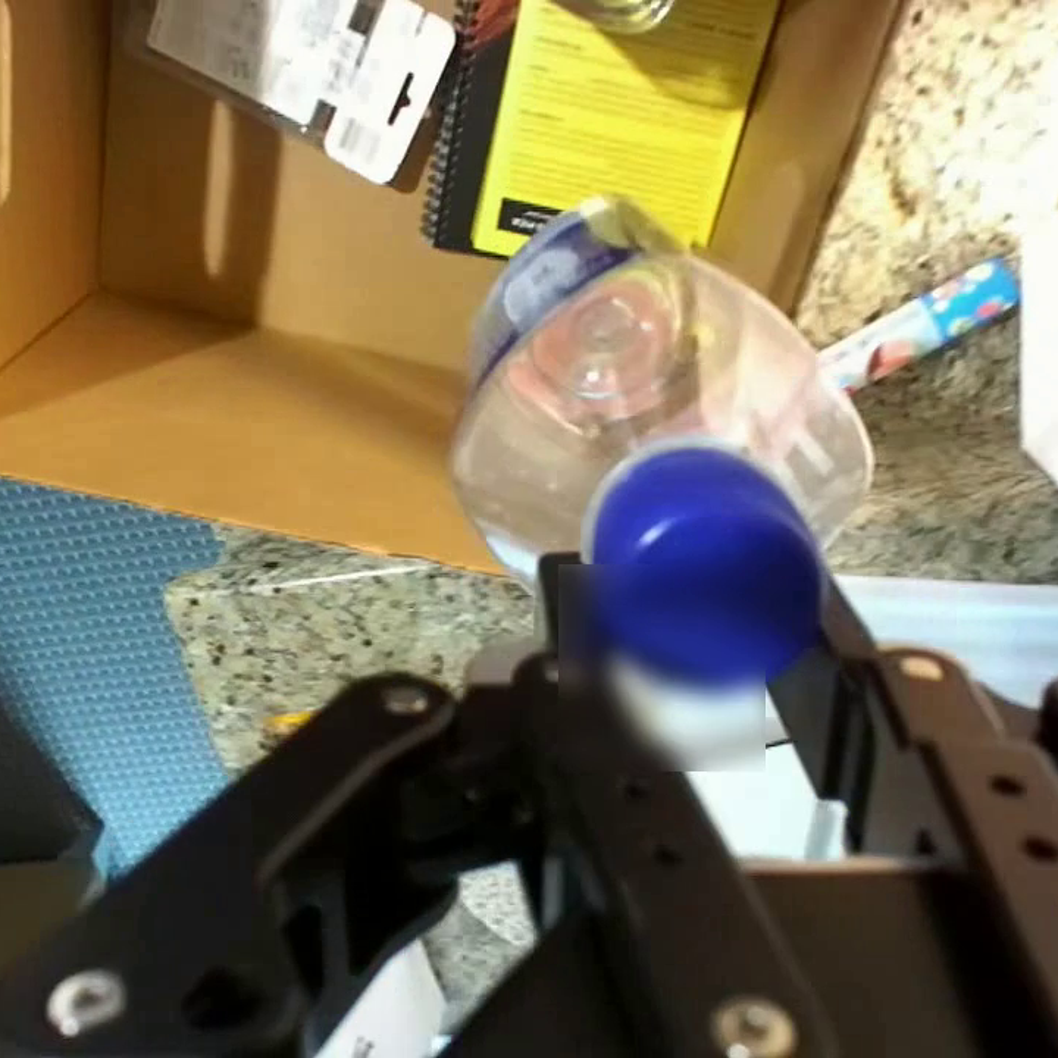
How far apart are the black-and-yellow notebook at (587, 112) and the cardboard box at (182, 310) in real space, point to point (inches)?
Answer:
about 11.9 in
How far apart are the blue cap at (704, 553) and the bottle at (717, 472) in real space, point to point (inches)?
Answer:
about 0.6 in
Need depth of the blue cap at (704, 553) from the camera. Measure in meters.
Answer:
about 0.143 m
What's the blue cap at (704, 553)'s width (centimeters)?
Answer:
about 3.0 cm
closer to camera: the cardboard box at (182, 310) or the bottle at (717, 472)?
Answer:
the bottle
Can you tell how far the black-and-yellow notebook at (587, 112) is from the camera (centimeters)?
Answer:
about 62.3 cm
